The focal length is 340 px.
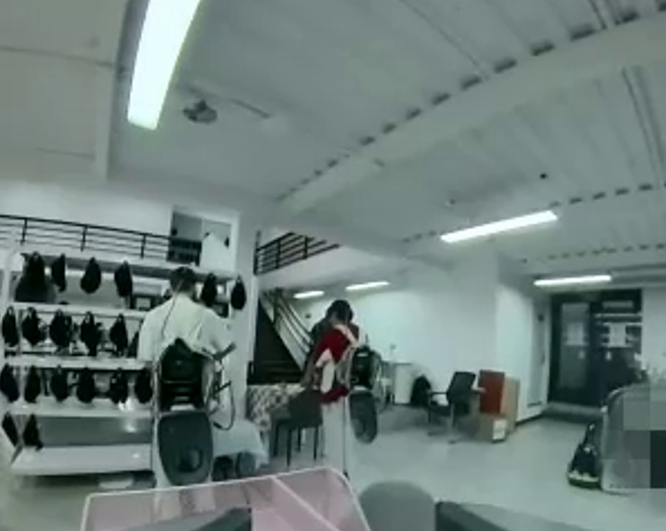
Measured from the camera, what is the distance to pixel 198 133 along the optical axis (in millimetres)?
2729

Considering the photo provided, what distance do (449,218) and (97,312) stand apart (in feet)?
12.514

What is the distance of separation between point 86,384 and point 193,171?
87.19 inches

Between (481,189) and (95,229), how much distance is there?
8.053 m

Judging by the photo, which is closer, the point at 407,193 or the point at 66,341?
the point at 66,341

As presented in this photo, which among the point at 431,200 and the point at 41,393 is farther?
the point at 431,200

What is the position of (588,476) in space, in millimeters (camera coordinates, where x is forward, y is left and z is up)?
(2303, -2472, -1873)

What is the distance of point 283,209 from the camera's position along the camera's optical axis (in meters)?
3.998

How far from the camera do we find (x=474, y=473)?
285.6 centimetres

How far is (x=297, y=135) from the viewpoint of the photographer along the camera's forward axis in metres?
2.782

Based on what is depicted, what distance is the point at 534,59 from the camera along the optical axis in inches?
66.42

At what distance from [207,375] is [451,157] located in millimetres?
2564

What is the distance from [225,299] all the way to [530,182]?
3084 millimetres

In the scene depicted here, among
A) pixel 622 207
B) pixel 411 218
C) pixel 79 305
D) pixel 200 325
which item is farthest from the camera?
pixel 411 218

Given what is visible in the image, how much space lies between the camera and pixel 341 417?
2.429 meters

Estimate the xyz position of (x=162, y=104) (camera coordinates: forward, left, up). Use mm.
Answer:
(1812, 944, 945)

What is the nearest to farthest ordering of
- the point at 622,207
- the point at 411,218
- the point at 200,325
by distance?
the point at 200,325
the point at 622,207
the point at 411,218

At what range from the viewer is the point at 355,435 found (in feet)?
7.904

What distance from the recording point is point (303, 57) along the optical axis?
1.965 metres

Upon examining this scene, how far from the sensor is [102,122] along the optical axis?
2.188 m

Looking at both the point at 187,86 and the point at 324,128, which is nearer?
the point at 187,86

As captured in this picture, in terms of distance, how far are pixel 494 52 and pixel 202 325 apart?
2.290 metres

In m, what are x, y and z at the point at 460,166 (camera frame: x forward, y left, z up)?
(3.000, -1.131, 0.922)
